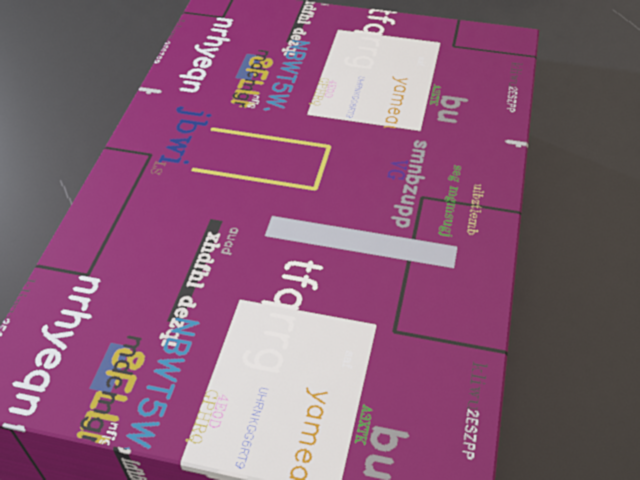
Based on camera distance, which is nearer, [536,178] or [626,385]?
[626,385]

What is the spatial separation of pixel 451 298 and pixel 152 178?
118mm

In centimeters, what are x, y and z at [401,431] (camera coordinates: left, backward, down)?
(-2.3, -22.9, 5.4)

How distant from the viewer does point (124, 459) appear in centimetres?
23.1

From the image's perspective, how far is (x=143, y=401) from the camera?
23.7 centimetres

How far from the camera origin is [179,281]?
0.27m

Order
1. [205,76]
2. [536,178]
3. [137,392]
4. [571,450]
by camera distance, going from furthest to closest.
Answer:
[536,178]
[205,76]
[571,450]
[137,392]

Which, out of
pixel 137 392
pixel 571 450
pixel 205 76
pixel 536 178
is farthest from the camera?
pixel 536 178

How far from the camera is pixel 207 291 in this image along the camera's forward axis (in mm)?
262

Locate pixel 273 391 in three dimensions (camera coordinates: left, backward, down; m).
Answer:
(0.014, -0.238, 0.045)

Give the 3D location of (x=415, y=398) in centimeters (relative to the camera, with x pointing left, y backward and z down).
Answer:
(-2.8, -23.6, 4.6)

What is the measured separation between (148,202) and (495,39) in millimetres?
165

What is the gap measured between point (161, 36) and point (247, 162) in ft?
0.60

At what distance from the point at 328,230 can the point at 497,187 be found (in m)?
0.06

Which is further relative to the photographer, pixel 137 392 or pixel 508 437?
pixel 508 437

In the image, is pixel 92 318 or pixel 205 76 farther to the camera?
pixel 205 76

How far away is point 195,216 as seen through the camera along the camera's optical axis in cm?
28.3

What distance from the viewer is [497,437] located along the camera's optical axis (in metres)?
0.23

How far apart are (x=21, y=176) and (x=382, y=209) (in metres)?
0.19

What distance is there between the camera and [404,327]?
25.2cm

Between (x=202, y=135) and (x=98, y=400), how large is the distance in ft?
0.38

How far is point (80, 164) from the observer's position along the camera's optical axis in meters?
0.39

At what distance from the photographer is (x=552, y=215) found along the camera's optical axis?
0.36 meters
